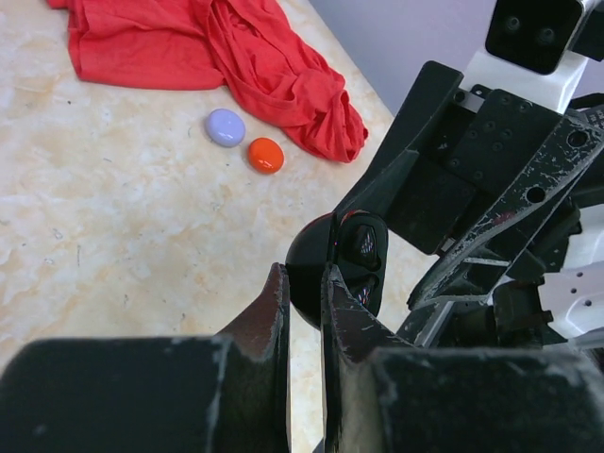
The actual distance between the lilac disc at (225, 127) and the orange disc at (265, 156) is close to 0.059 metres.
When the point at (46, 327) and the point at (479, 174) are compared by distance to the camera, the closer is the point at (479, 174).
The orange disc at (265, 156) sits 0.464 metres from the camera.
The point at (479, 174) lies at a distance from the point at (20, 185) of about 0.362 metres.
